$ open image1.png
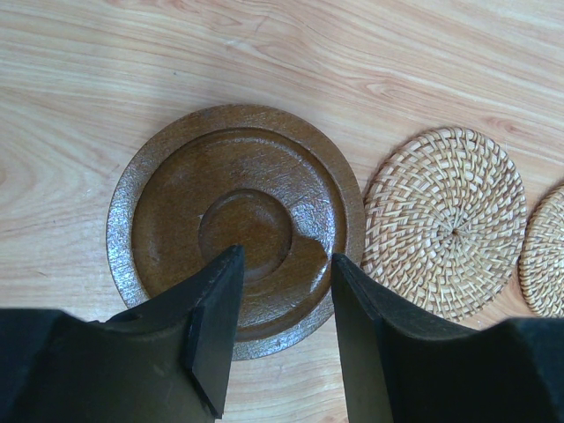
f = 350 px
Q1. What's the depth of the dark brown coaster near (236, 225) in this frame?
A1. 148 mm

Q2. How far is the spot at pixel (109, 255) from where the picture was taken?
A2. 132 mm

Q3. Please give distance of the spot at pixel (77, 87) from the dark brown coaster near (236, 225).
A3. 80 mm

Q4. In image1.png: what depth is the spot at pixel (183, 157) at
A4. 136 mm

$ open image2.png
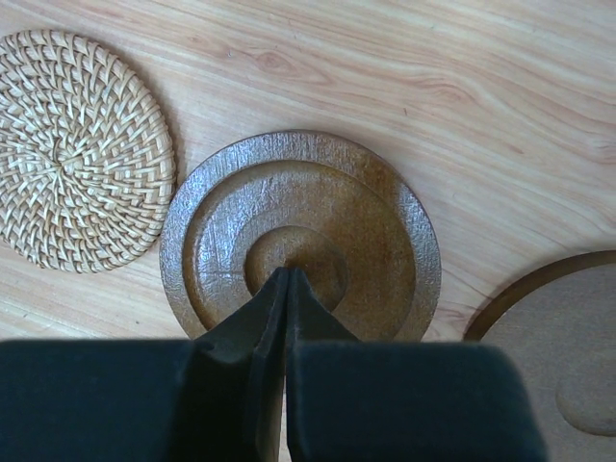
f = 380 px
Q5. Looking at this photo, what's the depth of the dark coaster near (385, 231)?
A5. 138 mm

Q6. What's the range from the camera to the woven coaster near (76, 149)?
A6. 148 mm

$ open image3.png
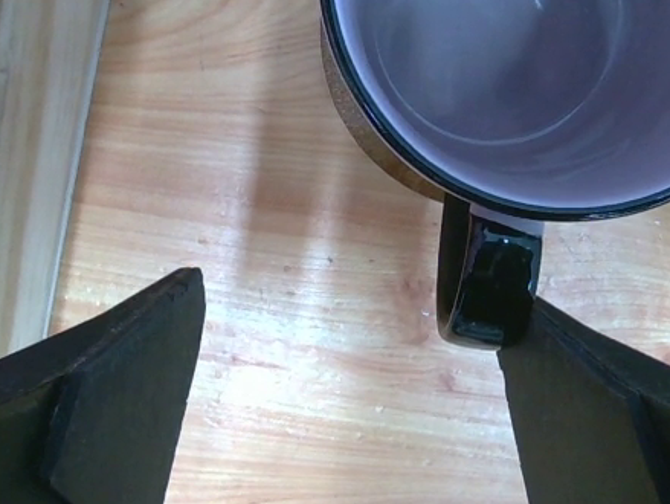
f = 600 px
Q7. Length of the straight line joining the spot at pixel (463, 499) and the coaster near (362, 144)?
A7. 137 mm

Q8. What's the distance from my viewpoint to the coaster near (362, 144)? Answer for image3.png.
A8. 192 mm

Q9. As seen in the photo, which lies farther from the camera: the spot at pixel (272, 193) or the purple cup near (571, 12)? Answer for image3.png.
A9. The spot at pixel (272, 193)

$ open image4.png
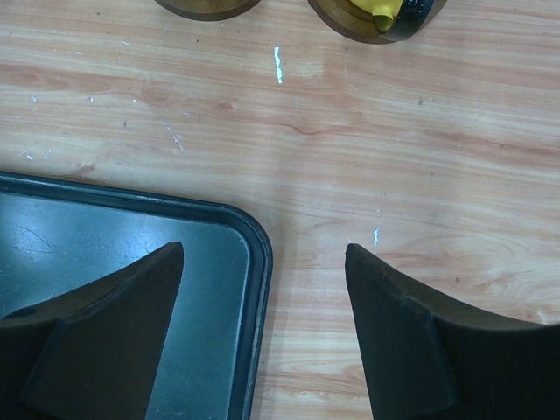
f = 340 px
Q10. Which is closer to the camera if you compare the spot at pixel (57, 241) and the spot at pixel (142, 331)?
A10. The spot at pixel (142, 331)

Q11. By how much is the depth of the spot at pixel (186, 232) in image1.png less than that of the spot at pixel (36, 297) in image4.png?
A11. 95 mm

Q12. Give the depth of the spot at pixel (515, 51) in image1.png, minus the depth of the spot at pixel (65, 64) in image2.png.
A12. 46 mm

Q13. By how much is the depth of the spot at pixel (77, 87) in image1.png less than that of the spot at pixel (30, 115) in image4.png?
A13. 105 mm

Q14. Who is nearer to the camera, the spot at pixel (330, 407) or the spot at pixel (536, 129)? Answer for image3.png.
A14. The spot at pixel (536, 129)

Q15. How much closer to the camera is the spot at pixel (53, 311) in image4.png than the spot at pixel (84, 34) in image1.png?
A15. 53 mm

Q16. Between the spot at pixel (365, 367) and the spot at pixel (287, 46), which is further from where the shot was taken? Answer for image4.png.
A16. The spot at pixel (287, 46)

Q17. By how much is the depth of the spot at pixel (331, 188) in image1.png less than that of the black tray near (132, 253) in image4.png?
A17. 84 mm

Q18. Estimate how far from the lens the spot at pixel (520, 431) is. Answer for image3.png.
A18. 125 mm

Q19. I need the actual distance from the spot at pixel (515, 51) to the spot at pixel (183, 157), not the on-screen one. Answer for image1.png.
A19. 184 mm

